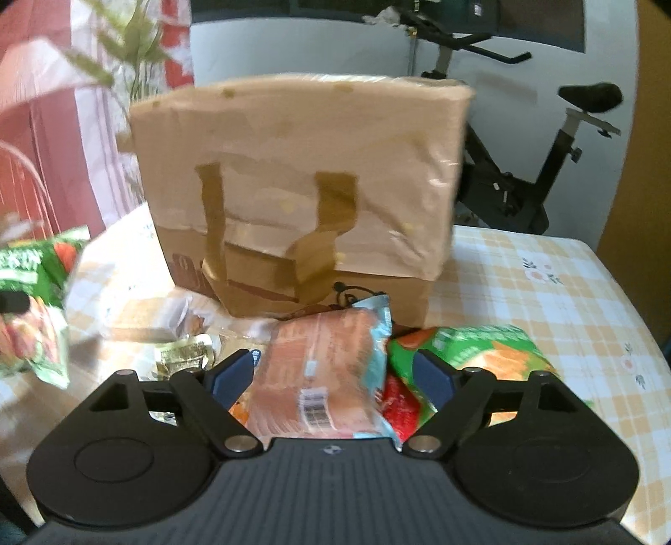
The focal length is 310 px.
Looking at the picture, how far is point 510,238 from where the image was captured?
440 mm

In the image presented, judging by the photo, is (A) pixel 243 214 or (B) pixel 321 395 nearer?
(B) pixel 321 395

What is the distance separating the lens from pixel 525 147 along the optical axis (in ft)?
3.51

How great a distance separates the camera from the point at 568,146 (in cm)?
72.8

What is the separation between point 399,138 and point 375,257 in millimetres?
84

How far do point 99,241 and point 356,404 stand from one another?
1.834 feet

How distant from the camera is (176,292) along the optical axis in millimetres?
345

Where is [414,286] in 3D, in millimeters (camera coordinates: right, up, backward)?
(60, -7, -221)

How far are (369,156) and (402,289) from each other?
0.328 feet

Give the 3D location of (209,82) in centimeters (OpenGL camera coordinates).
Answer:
(-44.0, 70.0, -90.4)

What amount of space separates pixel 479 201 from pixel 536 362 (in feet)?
3.75

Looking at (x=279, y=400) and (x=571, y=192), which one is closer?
(x=279, y=400)

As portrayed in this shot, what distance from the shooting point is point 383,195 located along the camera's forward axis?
189mm

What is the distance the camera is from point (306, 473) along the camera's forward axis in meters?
0.05

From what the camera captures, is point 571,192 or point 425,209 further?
point 571,192

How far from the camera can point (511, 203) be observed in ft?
3.29

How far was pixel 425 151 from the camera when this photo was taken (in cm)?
16.3
